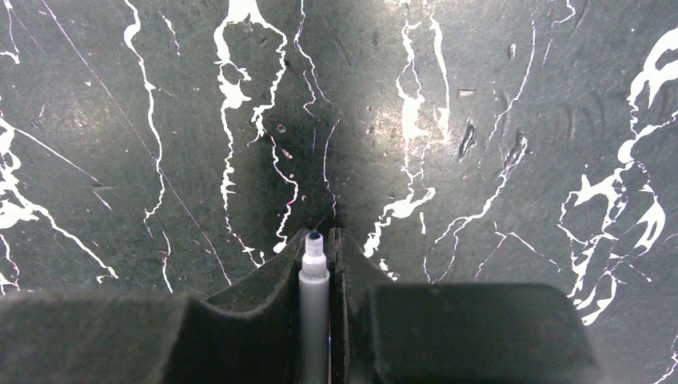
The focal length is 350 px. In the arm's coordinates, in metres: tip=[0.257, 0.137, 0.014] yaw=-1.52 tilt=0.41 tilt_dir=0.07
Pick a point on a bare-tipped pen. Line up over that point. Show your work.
Bare-tipped pen: at (314, 304)
Going straight down, the gripper lands at: (320, 235)
Offset right in the picture ≈ -0.001 m
Offset up in the picture ≈ 0.003 m
Picture right, in the arm's axes = (cos(yaw), sin(yaw)) = (cos(-1.52), sin(-1.52)) = (0.051, -0.999)
Picture up, in the arm's axes = (-sin(yaw), cos(yaw)) = (0.999, 0.051)
Move = offset right × picture right + offset up × picture up = -0.001 × (0.051, -0.999) + 0.003 × (0.999, 0.051) = (0.003, 0.001) m
Target = tip + move = (0.257, 0.137) + (0.003, 0.001) = (0.260, 0.138) m
Length of the move = √(0.003² + 0.001²) = 0.003 m
Lined up to begin with (within 0.02 m)? 0.003 < 0.02, so yes
